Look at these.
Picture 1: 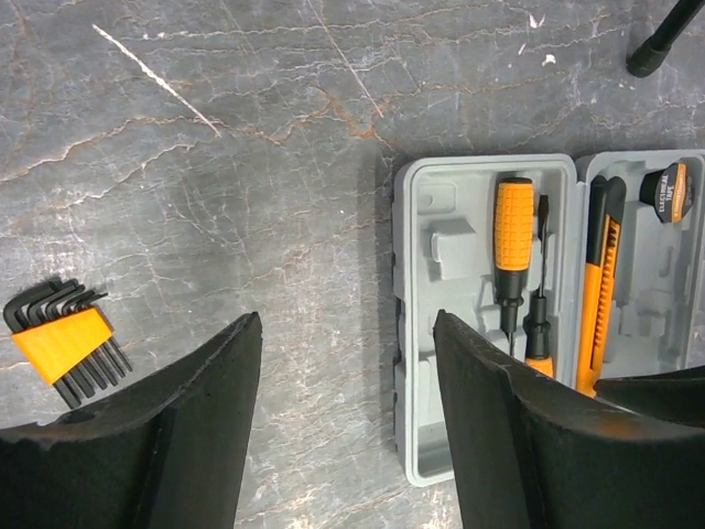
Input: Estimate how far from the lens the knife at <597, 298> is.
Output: 0.320 m from the camera.
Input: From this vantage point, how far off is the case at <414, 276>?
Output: 0.267 m.
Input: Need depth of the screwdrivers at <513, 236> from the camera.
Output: It's about 0.288 m away.
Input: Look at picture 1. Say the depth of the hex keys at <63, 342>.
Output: Approximately 0.222 m.
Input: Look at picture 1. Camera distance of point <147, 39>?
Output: I'd estimate 0.218 m.
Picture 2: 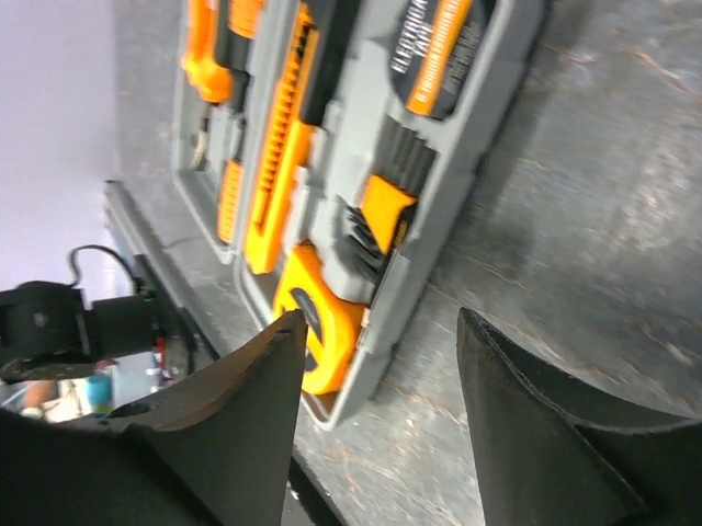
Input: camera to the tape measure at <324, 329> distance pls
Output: The depth is 0.206 m.
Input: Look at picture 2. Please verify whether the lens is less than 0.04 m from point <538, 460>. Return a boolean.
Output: false
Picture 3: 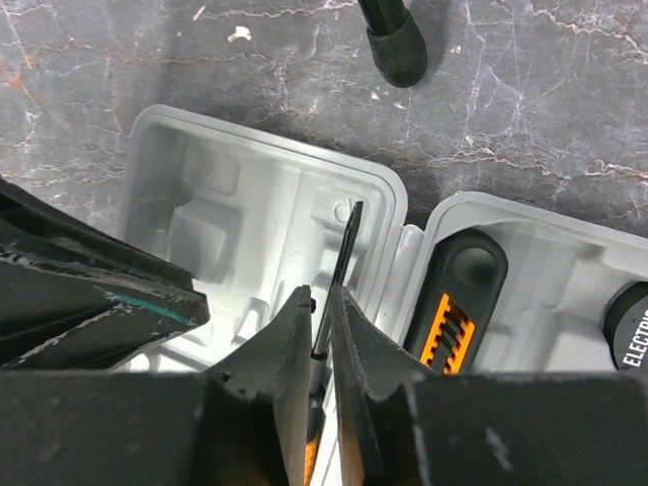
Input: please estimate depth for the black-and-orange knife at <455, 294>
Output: Around 0.158 m.
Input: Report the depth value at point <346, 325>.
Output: About 0.105 m.
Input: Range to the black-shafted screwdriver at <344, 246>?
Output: 0.177 m from the camera.
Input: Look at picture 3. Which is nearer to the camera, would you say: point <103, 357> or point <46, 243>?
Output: Should be point <46, 243>.
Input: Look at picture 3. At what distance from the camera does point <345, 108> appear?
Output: That's 0.179 m.
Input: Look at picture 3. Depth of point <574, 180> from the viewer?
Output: About 0.159 m.
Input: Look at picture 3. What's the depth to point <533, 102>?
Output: That's 0.159 m.
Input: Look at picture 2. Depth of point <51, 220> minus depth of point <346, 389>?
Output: The gap is 0.515 m.
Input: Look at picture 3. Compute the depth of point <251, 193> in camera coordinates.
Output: 0.193 m, roughly.
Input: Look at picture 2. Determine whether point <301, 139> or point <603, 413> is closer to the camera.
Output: That would be point <603, 413>.
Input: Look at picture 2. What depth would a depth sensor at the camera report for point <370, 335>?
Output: It's roughly 0.187 m from the lens.
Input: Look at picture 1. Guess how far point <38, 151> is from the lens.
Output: 0.211 m or so.
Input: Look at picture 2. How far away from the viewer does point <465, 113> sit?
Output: The depth is 0.140 m.
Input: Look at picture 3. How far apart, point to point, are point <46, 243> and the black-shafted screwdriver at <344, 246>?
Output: About 0.103 m, straight-line.
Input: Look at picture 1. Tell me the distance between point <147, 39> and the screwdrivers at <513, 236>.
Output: 0.221 m
